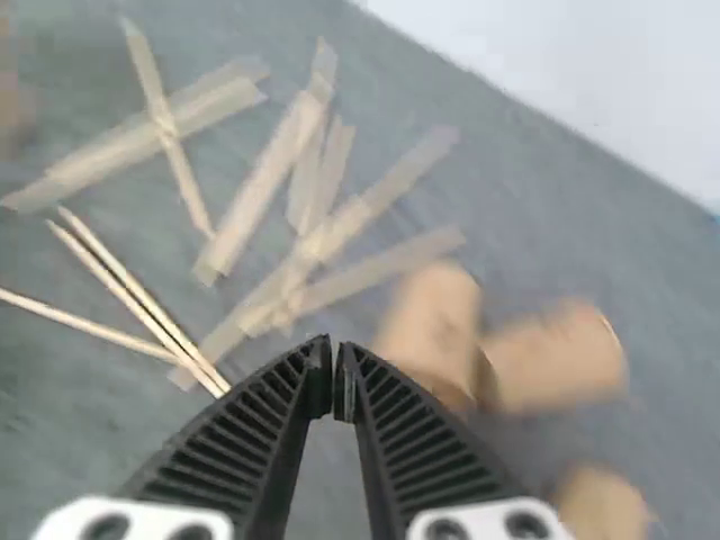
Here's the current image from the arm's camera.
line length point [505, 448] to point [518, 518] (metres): 0.313
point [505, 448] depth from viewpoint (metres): 0.366
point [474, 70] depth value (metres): 0.518
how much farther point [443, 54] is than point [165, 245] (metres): 0.158
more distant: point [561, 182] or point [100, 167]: point [561, 182]
